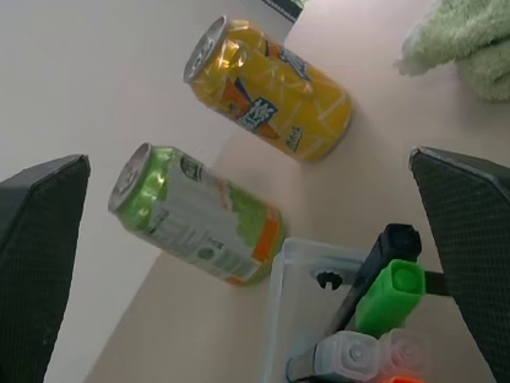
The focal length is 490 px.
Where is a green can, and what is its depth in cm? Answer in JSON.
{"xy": [169, 199], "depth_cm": 27.3}
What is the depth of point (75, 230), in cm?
9.4
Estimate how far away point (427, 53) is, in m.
0.248
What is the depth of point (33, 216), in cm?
7.2
